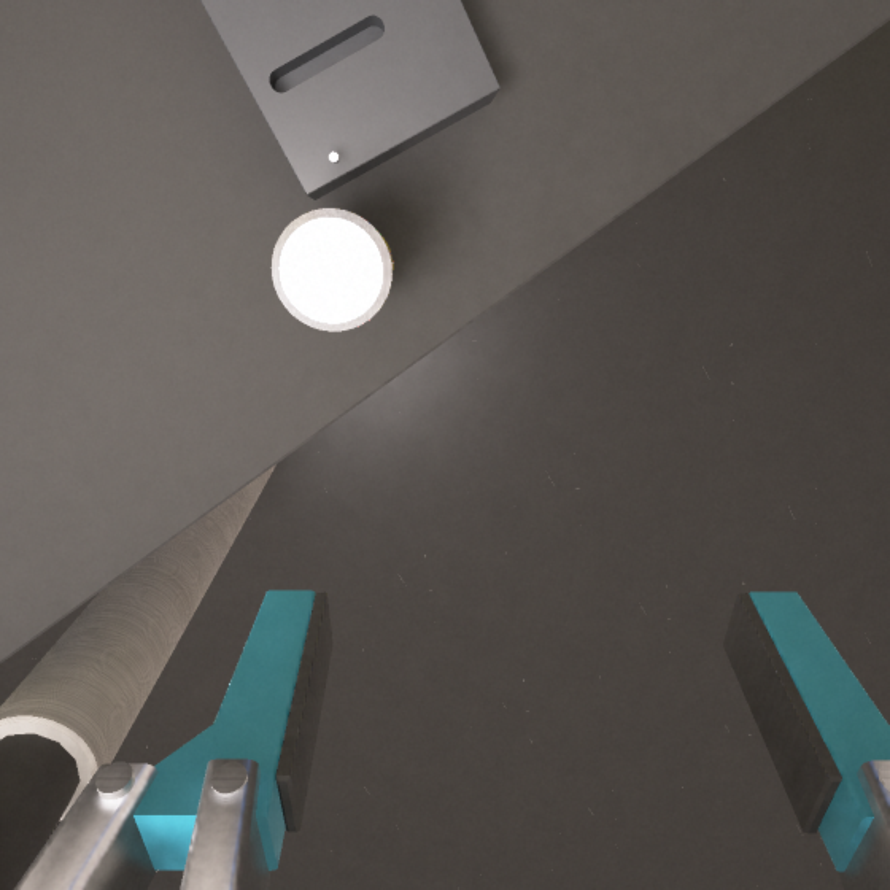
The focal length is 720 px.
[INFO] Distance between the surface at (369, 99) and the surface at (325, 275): 5 inches
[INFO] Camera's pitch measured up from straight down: 16 degrees
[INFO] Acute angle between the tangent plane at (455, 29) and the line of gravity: 90 degrees
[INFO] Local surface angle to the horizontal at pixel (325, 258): 0 degrees
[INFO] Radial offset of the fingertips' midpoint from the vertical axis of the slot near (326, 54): 7 inches
